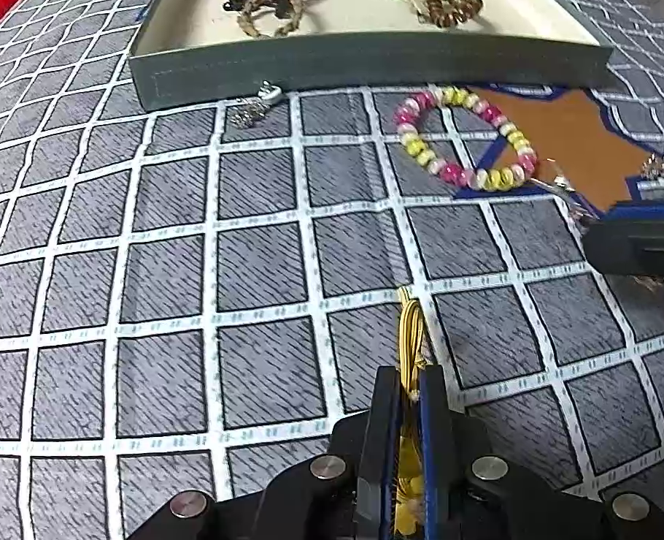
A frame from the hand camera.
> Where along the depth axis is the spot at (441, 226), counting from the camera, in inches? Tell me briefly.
The spot at (441, 226) sits 7.2 inches from the camera.
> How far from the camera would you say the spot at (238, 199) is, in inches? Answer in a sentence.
Measured from the camera, the spot at (238, 199) is 7.6 inches away.
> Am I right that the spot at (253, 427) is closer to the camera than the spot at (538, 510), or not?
no
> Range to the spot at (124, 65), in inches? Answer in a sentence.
From the lens, the spot at (124, 65) is about 10.3 inches away.
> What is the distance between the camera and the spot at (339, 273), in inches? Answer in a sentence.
From the viewpoint of this photo, the spot at (339, 273) is 6.7 inches away.
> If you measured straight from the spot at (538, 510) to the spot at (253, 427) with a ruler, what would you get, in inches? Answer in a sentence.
The vector from the spot at (538, 510) to the spot at (253, 427) has a length of 3.8 inches.
